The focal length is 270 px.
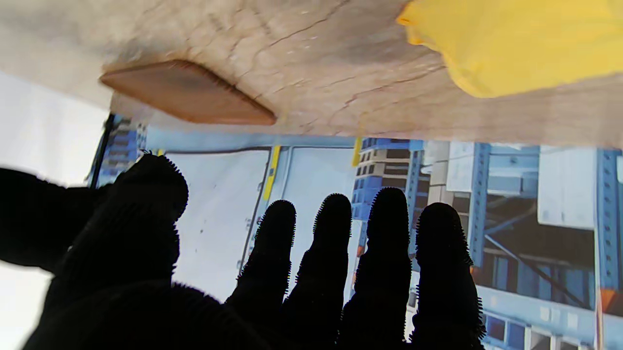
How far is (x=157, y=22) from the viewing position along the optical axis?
295 millimetres

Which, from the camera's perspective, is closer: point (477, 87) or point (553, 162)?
point (477, 87)

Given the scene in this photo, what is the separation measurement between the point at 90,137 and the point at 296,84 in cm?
109.3

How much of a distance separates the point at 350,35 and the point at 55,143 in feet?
4.078

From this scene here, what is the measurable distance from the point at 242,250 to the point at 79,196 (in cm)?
39.0

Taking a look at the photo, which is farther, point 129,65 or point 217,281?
point 217,281

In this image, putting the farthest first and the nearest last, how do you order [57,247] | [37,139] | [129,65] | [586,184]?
[37,139]
[129,65]
[586,184]
[57,247]

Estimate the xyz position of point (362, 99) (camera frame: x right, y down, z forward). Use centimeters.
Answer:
(8.2, -12.0, 37.7)

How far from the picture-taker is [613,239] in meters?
0.330

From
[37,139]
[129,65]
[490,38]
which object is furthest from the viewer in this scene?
[37,139]

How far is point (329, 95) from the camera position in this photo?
38.5 centimetres

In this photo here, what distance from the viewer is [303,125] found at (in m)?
0.557

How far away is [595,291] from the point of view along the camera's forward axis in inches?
12.71

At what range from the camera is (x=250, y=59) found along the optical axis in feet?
1.086

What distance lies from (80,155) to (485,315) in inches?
53.76

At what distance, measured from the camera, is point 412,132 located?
460 millimetres

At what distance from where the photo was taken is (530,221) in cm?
37.7

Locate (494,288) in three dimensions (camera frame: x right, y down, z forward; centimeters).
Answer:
(26.8, 14.7, 37.2)

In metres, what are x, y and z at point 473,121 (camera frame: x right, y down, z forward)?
(0.234, -0.087, 0.367)

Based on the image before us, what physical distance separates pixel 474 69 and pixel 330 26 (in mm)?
145

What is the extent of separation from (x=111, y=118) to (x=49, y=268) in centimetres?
100.4

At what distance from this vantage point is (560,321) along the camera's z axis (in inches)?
12.98

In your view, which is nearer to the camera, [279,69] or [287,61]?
[287,61]
